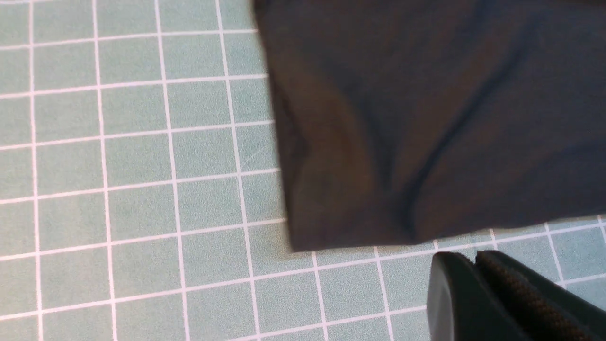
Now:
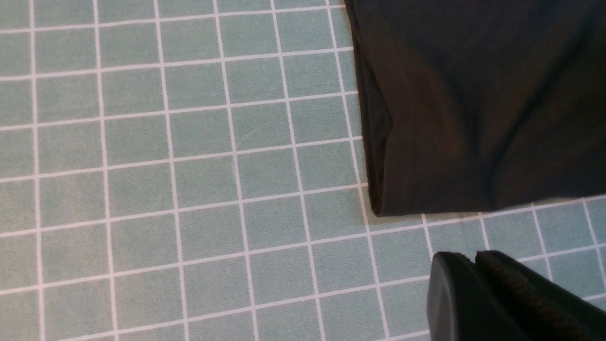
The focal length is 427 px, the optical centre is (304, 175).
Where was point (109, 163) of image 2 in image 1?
[109, 184]
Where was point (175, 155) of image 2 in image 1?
[178, 176]
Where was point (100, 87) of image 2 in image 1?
[100, 105]
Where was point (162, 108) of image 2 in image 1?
[164, 126]
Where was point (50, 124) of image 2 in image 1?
[49, 143]
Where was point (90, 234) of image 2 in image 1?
[90, 258]
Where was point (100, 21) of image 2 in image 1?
[100, 34]
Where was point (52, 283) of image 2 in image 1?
[51, 309]
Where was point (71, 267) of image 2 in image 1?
[71, 293]
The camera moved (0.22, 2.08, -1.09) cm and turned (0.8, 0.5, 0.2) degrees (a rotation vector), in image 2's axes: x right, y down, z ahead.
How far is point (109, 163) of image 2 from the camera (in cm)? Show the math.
In image 1: (109, 184)
Lens distortion: small
Without the rotation = (109, 184) rotated by (-0.8, -0.5, -0.2) degrees = (104, 191)
Shift in y = 191 - 163 = 28 px
Pixels from centre = 191 - 175 = 16 px
Depth = (focal length · move down - pixels from centre · move ahead) / shift = (427 · 2.08 - 16 · (-1.09)) / 28 = (888.16 - (-17.44)) / 28 = 905.6 / 28 = 32.3 cm
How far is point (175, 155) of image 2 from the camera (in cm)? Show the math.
In image 1: (178, 176)
Lens distortion: small
Without the rotation = (178, 176) rotated by (-0.8, -0.5, -0.2) degrees = (174, 182)
Shift in y = 182 - 155 = 27 px
Pixels from centre = 182 - 175 = 7 px
Depth = (focal length · move down - pixels from centre · move ahead) / shift = (427 · 2.08 - 7 · (-1.09)) / 27 = (888.16 - (-7.63)) / 27 = 895.79 / 27 = 33.2 cm
